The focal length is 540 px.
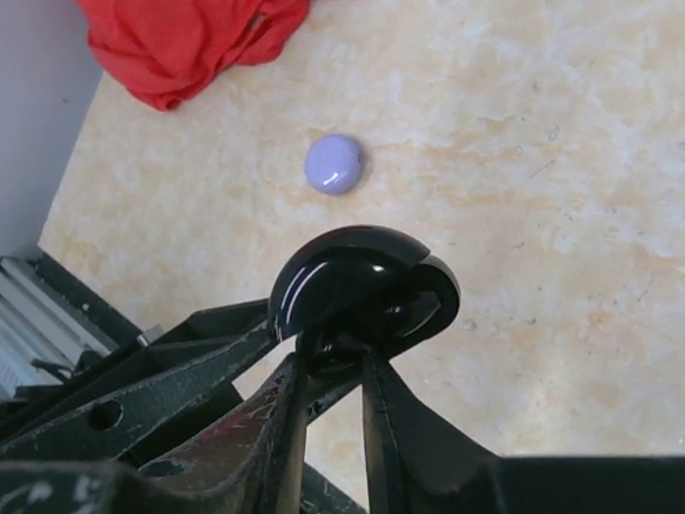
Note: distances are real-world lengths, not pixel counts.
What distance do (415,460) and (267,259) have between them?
0.42m

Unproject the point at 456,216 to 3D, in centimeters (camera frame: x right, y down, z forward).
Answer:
(8.5, -3.0, 40.4)

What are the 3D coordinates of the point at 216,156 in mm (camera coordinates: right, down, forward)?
(-122, -96, 531)

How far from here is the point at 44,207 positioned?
688 mm

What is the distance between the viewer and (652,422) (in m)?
0.32

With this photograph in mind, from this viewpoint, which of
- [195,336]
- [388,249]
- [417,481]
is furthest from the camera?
[195,336]

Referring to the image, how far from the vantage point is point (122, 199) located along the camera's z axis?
1.933 ft

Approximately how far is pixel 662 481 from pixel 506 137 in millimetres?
389

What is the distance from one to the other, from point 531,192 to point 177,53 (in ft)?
1.15

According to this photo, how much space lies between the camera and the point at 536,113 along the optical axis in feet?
1.27

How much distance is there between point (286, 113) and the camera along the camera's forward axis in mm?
496

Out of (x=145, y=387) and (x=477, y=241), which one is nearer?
(x=145, y=387)

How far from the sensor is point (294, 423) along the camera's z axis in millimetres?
122

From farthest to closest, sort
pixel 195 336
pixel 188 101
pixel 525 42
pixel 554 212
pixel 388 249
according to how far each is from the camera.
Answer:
pixel 188 101 → pixel 525 42 → pixel 554 212 → pixel 195 336 → pixel 388 249

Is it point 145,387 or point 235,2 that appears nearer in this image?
point 145,387

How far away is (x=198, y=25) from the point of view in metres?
0.51

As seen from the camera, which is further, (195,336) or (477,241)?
(477,241)

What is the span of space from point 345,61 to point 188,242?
225mm

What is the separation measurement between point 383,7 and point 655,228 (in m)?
0.28

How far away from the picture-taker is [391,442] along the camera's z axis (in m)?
0.09

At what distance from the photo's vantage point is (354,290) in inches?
5.16

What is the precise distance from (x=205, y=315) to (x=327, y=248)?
0.09 metres

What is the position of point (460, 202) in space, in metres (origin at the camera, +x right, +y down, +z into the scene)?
(0.088, -0.040, 0.405)
